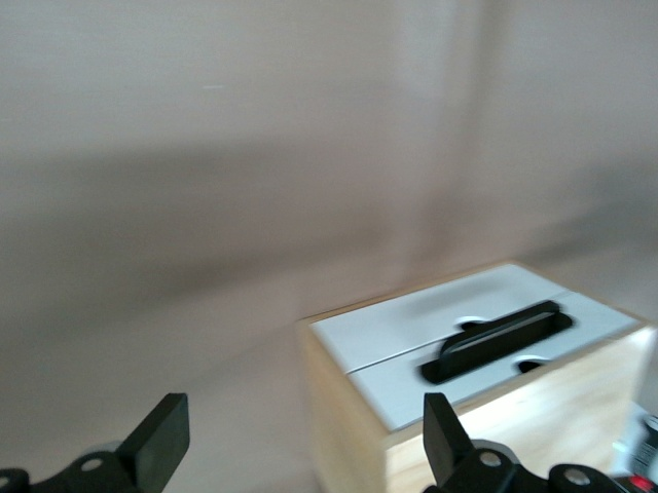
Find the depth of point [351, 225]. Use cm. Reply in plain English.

Point [351, 225] appears at a camera distance of 46.4 cm.

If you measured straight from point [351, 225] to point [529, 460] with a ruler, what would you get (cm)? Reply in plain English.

The Euclidean distance from point [351, 225] to point [529, 460] measures 31.1 cm.

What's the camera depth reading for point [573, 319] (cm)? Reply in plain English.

The z-distance from the camera to point [573, 319] is 43.7 cm.

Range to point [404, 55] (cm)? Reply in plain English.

The camera's distance to point [404, 55] comes out to 41.9 cm.

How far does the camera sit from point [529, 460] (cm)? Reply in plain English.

The camera's distance to point [529, 460] comes out to 40.7 cm.

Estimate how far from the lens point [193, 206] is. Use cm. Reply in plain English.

From the lens, point [193, 206] is about 38.2 cm away.

